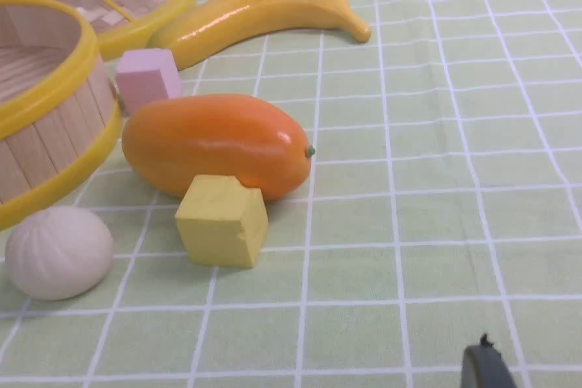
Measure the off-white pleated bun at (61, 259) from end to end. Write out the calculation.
Real size ~ 4.9 cm
Edges: (42, 210), (76, 295)
Size in pixels = sqrt((76 - 42)**2 + (295 - 210)**2) = 92 px
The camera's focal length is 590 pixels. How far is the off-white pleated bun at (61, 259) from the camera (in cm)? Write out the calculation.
Depth = focal length * real size / size in pixels = 590 * 4.9 / 92 = 31.4 cm
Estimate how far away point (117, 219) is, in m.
0.379
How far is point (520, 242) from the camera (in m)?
0.326
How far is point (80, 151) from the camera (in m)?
0.403
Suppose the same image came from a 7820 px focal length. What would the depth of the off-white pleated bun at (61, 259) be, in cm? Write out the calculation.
Depth = focal length * real size / size in pixels = 7820 * 4.9 / 92 = 416.5 cm
